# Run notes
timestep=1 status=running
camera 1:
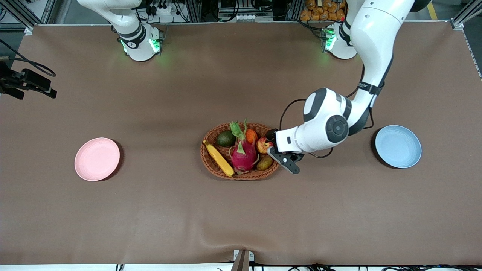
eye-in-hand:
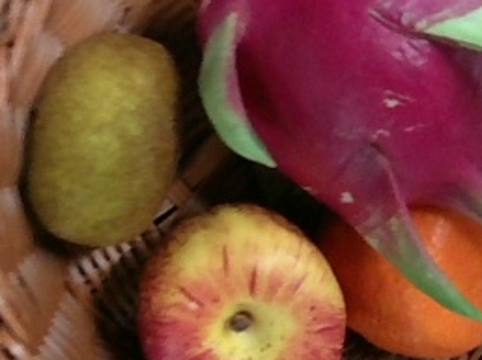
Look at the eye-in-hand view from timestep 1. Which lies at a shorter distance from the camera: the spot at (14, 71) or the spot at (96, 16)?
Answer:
The spot at (14, 71).
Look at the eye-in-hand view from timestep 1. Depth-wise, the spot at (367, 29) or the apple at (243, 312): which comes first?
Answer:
The spot at (367, 29).
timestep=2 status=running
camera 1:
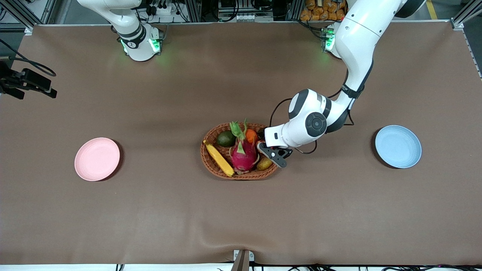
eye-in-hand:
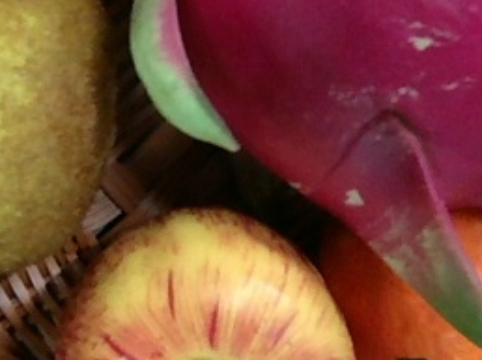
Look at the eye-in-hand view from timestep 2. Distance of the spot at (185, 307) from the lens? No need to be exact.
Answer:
153 mm.
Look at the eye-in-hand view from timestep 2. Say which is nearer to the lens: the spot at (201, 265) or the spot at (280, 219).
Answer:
The spot at (201, 265).
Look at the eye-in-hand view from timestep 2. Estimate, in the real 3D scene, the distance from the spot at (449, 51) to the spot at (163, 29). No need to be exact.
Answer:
52 mm.
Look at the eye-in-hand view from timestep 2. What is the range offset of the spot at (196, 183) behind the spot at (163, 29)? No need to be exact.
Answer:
79 mm.
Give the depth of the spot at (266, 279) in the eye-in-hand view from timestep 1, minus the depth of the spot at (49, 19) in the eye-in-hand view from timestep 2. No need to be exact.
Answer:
89 mm.
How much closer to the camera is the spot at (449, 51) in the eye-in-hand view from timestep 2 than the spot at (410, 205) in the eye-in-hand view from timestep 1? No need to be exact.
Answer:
124 mm.
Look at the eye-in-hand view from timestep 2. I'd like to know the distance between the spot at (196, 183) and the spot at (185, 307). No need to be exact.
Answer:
64 mm.
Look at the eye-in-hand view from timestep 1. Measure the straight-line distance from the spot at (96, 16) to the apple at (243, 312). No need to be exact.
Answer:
112 mm.
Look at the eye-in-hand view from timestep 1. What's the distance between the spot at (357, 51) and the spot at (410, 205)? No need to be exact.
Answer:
72 mm.
